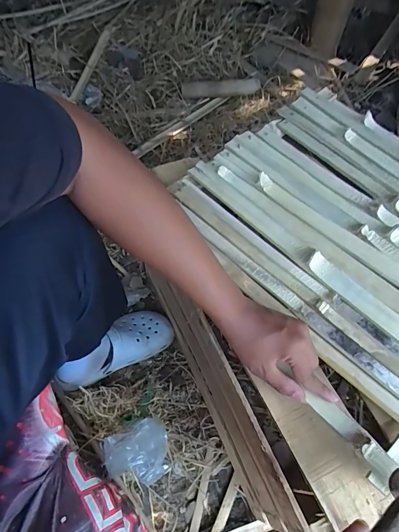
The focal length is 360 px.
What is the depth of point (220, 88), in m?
1.052
